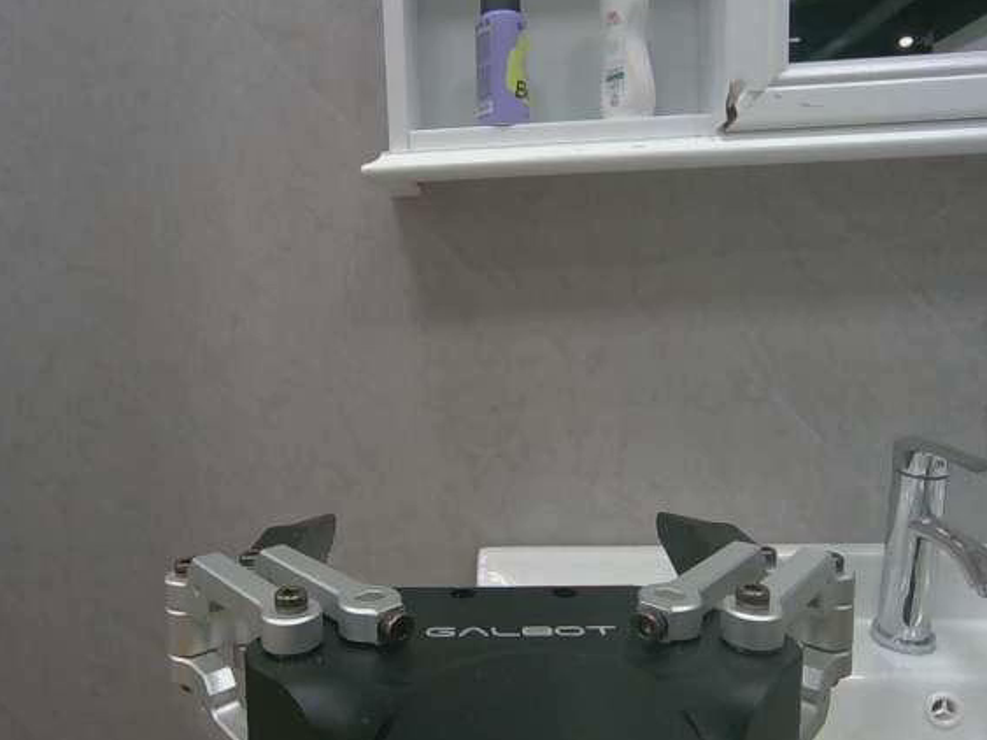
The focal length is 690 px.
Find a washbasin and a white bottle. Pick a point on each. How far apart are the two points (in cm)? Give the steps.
Washbasin: pixel (933, 718), depth: about 55.8 cm
White bottle: pixel (628, 95), depth: about 56.5 cm
Gap across the image: about 57.2 cm
Depth gap = 56.5 - 55.8 = 0.7 cm
Total distance = sqrt(gap across the image^2 + depth gap^2) = sqrt(57.2^2 + 0.7^2) = 57.2 cm
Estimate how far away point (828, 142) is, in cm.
52.2
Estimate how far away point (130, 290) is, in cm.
71.0
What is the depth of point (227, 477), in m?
0.73
